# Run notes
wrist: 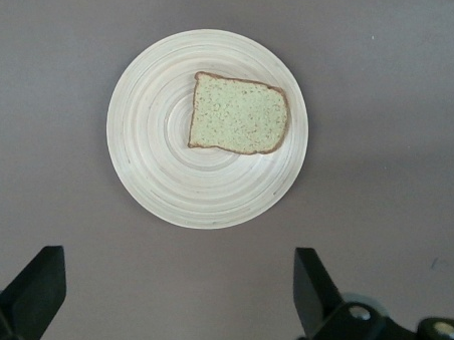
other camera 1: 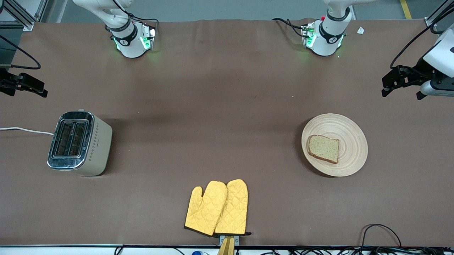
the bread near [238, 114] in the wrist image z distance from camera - 58.3 cm
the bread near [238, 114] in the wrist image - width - 14.2 cm
